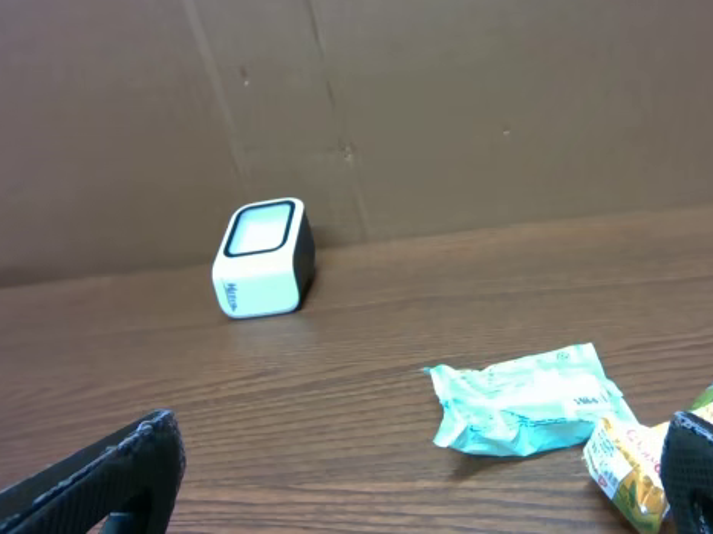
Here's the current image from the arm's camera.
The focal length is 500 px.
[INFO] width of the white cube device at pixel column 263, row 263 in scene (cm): 11
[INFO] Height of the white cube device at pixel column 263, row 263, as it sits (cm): 9
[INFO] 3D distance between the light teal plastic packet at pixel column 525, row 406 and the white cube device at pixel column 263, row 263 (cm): 31
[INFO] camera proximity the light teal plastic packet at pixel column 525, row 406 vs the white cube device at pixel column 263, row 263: light teal plastic packet
